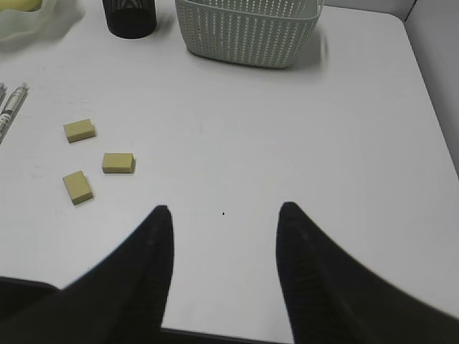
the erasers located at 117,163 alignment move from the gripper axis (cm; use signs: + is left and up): (11.6, -9.1)
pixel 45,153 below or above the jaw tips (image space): above
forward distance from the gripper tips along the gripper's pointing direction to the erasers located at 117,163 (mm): 253
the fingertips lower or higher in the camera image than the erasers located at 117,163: lower
